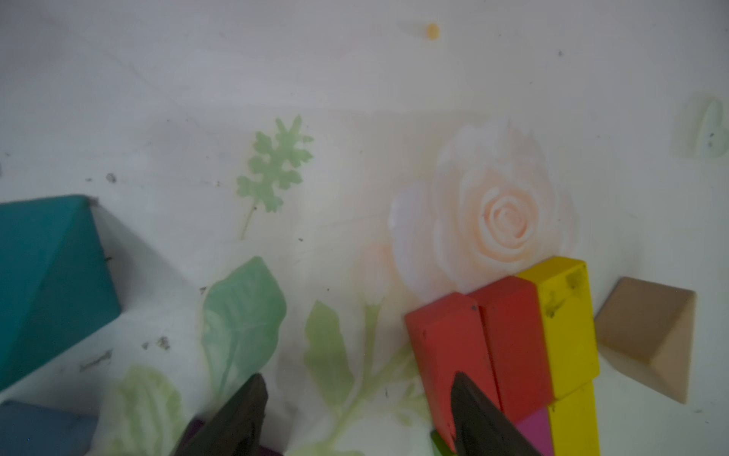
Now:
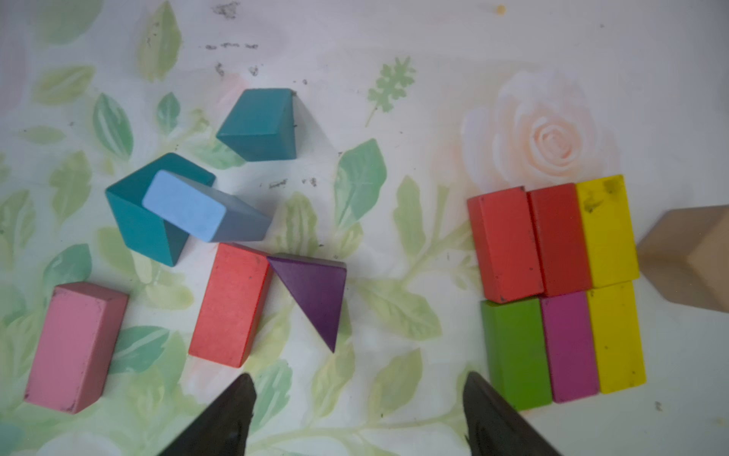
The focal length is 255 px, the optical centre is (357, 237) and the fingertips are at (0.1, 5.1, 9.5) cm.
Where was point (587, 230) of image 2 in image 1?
[548, 338]
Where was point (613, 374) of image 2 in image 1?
out of view
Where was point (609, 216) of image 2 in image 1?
[571, 315]
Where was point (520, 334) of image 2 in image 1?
out of view
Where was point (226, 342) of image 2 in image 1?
out of view
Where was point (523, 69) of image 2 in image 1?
[467, 122]
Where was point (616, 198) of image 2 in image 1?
[578, 292]
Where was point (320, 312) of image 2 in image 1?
out of view
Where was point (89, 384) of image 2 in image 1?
out of view
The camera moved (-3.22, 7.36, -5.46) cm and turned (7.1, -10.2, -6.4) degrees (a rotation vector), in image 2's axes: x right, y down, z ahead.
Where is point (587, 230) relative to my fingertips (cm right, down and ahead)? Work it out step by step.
In image 1: (548, 338)
Lens distortion: small
Corrected for the turn = (548, 338) rotated by (-7.1, 10.2, 6.4) degrees = (631, 429)
Parallax in y = 429 - 230 = 199 px
Pixels from centre = 429 - 237 = 192 px
Depth = (focal length * move down - pixels from centre * move ahead) / parallax = (255 * 7.36 - 192 * (-5.46)) / 199 = (1876.8 - (-1048.32)) / 199 = 2925.12 / 199 = 14.7 cm
Right of the camera = (x - centre x) * depth / focal length = (587 - 357) * 14.7 / 255 = 13.3 cm
Down from the camera = (y - centre y) * depth / focal length = (230 - 237) * 14.7 / 255 = -0.4 cm
Offset = (right, down, depth) - fingertips = (13.3, -0.4, 14.7) - (0.1, 5.1, 9.5) = (13.2, -5.5, 5.2) cm
Between the fingers? no
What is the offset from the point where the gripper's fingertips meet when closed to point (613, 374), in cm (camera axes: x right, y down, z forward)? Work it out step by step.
In image 1: out of view, so can't triangulate
Depth by eye ≈ 15.3 cm
Right of the camera ≈ 15.4 cm
Down from the camera ≈ 7.6 cm
Offset = (right, down, depth) - fingertips = (15.4, 7.6, 15.3) - (0.1, 5.1, 9.5) = (15.3, 2.5, 5.8) cm
Between the fingers? no
